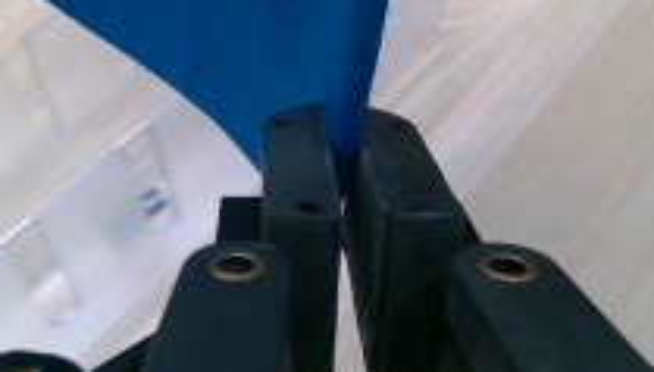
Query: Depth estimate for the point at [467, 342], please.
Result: The depth is 7.5cm.
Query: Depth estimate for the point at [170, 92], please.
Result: The depth is 27.3cm.
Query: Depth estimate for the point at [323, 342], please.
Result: The depth is 8.5cm.
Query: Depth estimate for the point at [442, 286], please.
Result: The depth is 8.5cm.
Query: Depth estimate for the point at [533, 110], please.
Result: The depth is 26.2cm.
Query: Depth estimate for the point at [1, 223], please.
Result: The depth is 24.2cm.
